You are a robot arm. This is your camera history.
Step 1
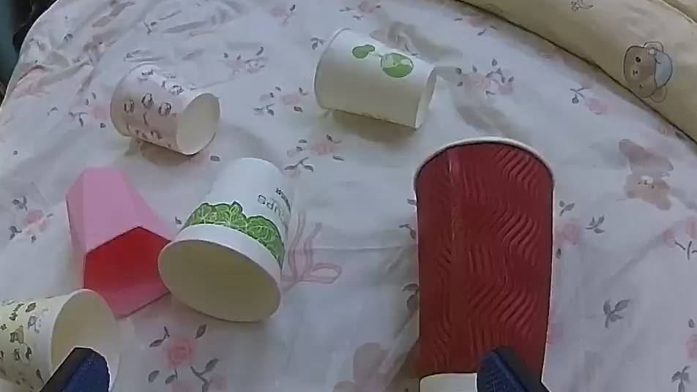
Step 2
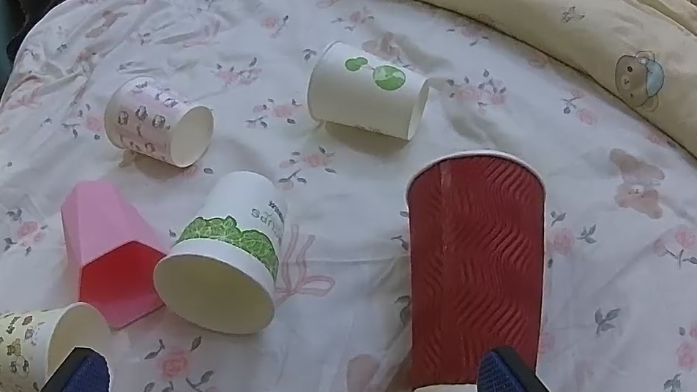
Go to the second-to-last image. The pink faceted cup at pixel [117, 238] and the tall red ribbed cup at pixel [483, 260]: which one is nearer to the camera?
The tall red ribbed cup
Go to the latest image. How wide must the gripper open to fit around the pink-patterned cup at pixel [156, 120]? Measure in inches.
2.3 inches
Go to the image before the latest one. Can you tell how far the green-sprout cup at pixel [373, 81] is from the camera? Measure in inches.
12.5 inches
